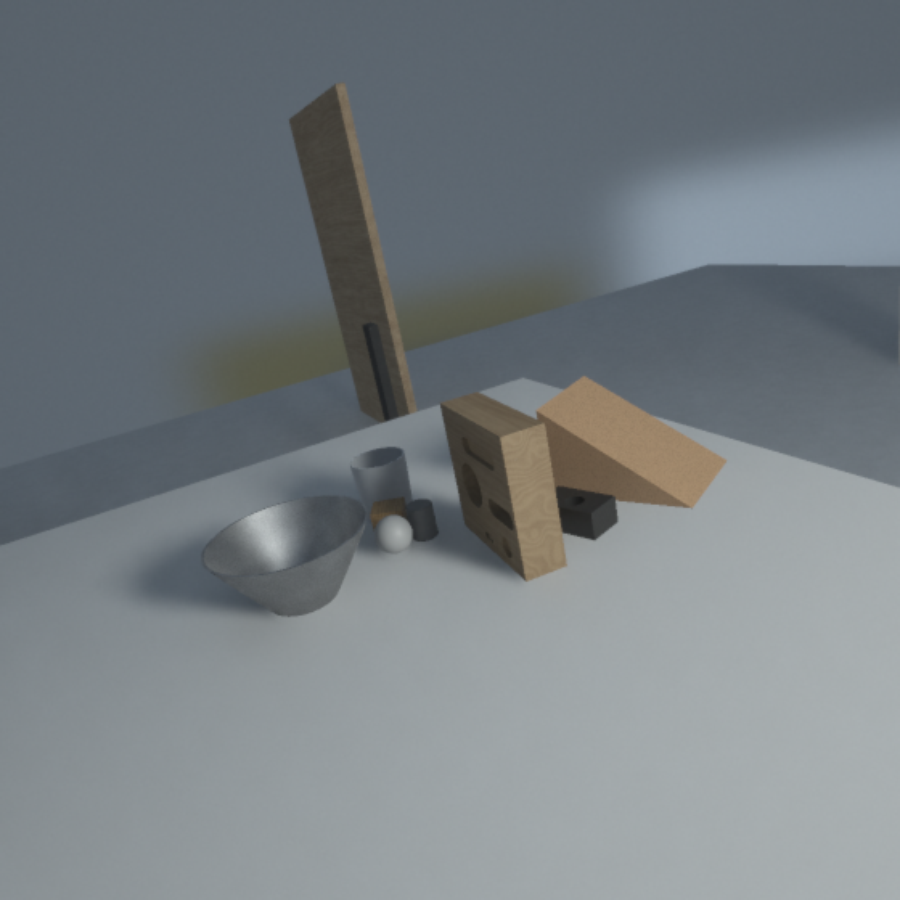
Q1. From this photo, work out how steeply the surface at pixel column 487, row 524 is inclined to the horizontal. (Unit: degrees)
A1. 90 deg.

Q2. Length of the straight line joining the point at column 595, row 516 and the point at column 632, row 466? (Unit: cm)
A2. 9.3 cm.

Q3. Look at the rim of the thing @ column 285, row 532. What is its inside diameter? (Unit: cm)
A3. 16.5 cm.

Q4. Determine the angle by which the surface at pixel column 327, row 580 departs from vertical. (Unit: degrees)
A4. 34 deg.

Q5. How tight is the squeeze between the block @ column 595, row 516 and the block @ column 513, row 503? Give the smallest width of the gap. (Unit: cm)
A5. 1.8 cm.

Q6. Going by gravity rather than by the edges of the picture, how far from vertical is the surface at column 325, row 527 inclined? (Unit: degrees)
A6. 33 deg.

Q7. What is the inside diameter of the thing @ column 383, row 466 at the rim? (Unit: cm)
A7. 6.5 cm.

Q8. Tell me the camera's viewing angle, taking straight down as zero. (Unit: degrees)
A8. 70 deg.

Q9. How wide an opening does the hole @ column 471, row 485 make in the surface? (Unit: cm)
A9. 5.0 cm.

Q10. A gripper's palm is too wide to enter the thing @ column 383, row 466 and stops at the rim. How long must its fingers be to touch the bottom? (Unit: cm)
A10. 7.6 cm.

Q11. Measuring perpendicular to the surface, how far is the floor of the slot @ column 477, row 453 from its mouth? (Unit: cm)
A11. 0.6 cm.

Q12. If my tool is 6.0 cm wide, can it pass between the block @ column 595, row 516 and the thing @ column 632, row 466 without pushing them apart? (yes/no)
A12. No.

